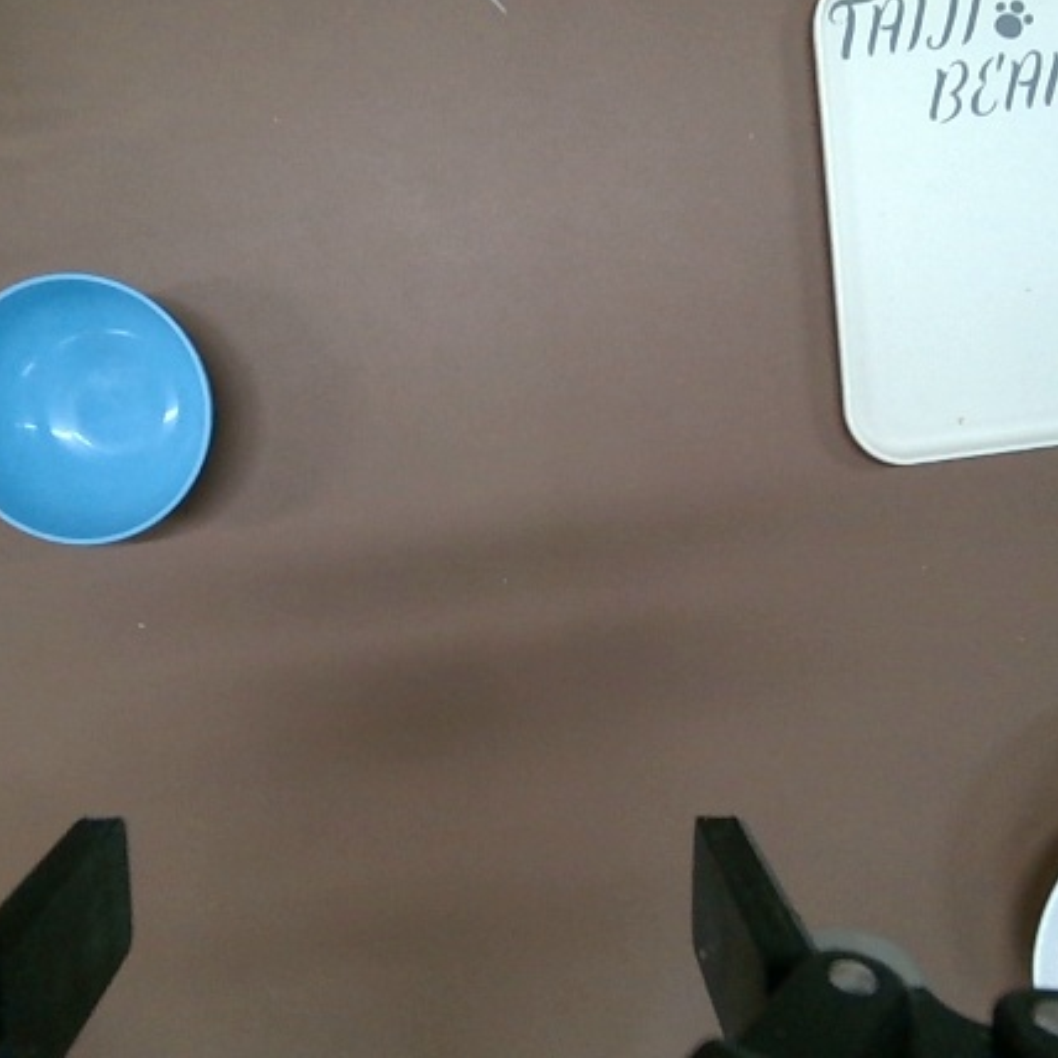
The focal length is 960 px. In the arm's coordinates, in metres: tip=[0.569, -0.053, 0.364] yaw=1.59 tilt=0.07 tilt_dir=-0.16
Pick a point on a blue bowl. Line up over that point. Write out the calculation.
Blue bowl: pixel (75, 389)
Going straight down, the gripper lands at: (464, 484)
Gap right in the image ≈ -0.207 m
Gap up in the image ≈ 0.057 m
Image right, in the arm's axes = (cos(yaw), sin(yaw)) = (cos(1.59), sin(1.59)) = (-0.019, 1.000)
Image up, in the arm's axes = (-sin(yaw), cos(yaw)) = (-1.000, -0.019)
Move = gap right × image right + gap up × image up = -0.207 × (-0.019, 1.000) + 0.057 × (-1.000, -0.019) = (-0.053, -0.208) m
New position = tip + move = (0.569, -0.053) + (-0.053, -0.208) = (0.516, -0.261) m
Length of the move = √((-0.053)² + (-0.208)²) = 0.215 m
Lined up already (within 0.02 m)? 0.215 ≥ 0.02, so no
